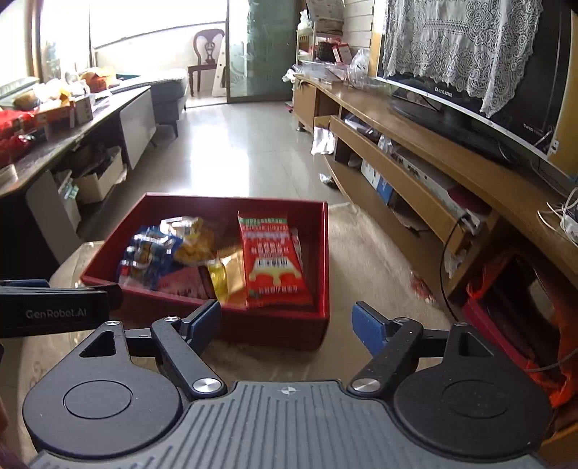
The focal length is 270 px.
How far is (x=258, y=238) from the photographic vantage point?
293 mm

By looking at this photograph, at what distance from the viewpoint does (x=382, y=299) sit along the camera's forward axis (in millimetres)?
324

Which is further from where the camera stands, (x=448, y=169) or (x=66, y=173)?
(x=66, y=173)

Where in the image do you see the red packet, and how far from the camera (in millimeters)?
(274,260), 273 millimeters

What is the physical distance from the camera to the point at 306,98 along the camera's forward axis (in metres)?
1.32

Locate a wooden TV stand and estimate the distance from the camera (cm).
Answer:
(416,149), 46.9 cm

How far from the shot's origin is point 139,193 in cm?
102.2

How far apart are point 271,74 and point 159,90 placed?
146.5cm

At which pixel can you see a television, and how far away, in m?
[453,101], 0.567 m

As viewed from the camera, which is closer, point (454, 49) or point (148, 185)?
point (454, 49)

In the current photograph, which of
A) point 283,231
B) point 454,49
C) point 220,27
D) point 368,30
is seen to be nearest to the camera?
point 283,231

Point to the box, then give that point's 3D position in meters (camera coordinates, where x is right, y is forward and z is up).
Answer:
(274, 328), at (-0.014, 0.242, -0.079)

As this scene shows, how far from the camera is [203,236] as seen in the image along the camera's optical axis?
0.34 meters

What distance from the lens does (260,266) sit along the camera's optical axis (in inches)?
10.41

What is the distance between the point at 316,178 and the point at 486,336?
0.92 meters

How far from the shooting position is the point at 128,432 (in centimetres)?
3.6

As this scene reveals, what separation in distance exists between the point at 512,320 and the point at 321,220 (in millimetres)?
442

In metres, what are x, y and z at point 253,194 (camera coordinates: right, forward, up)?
(-0.136, 1.028, 0.191)

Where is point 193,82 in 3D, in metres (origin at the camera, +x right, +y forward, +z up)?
(-1.218, 2.834, 2.063)

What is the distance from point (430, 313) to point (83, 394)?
35.5cm

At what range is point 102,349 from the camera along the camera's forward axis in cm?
6.9

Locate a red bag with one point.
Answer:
(512, 288)
